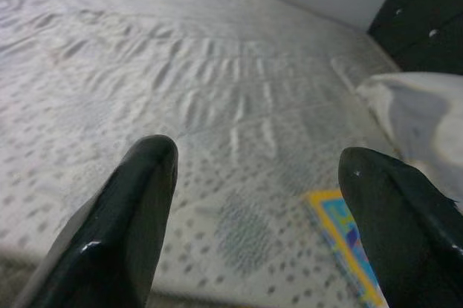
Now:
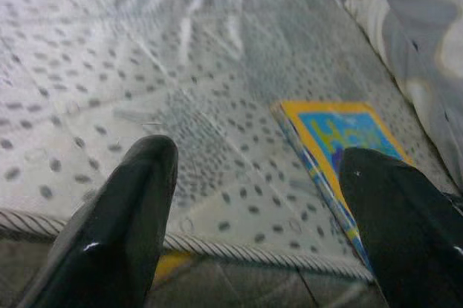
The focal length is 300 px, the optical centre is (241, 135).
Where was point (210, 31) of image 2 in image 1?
[251, 136]
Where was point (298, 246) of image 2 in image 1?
[323, 307]
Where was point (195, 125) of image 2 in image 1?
[246, 216]
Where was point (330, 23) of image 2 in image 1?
[344, 111]
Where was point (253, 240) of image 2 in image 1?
[291, 301]
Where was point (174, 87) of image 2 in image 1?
[230, 187]
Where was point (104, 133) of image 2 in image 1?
[191, 225]
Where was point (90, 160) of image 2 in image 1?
[184, 245]
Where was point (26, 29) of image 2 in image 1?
hidden
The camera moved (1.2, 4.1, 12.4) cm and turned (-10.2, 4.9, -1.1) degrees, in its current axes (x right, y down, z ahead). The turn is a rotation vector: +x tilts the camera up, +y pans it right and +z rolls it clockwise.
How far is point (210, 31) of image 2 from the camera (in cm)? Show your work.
Match in image 1: (251, 136)
Lens distortion: small
Corrected for the turn = (251, 136) rotated by (10.2, -4.9, 1.1) degrees = (226, 82)
Disparity in y = 82 − 31 = 51 px
Pixels from centre = 82 − 135 = -53 px
Depth = (focal length × move down − pixels from centre × move ahead) ÷ disparity = (300 × 4.1 − (-53) × 12.4) ÷ 51 = (1230 − (-657.2)) ÷ 51 = 1887.2 ÷ 51 = 37.0 cm
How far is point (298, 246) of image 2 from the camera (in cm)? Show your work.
Match in image 1: (323, 307)
Lens distortion: small
Corrected for the turn = (323, 307) rotated by (10.2, -4.9, 1.1) degrees = (288, 241)
Disparity in x = 288 − 298 = -10 px
Pixels from centre = 288 − 241 = 47 px
Depth = (focal length × move right − pixels from centre × move ahead) ÷ disparity = (300 × 1.2 − 47 × 12.4) ÷ (-10) = (360 − 582.8) ÷ (-10) = -222.8 ÷ (-10) = 22.3 cm
